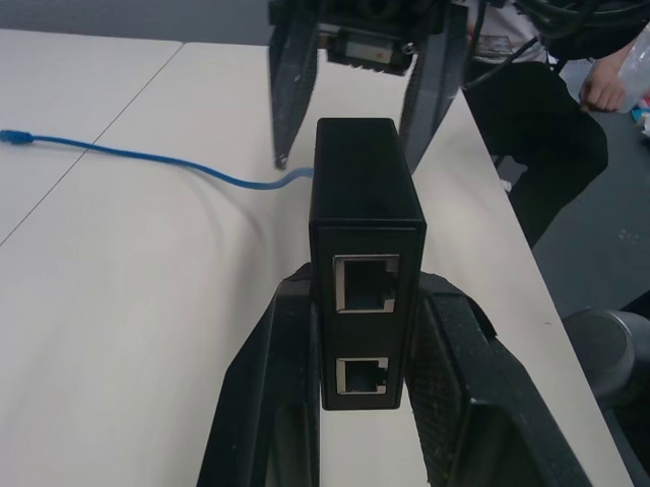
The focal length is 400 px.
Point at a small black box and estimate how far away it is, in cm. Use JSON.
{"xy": [367, 218], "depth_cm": 7.1}
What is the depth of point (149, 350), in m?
0.220
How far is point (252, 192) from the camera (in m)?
0.322
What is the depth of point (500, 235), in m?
0.297
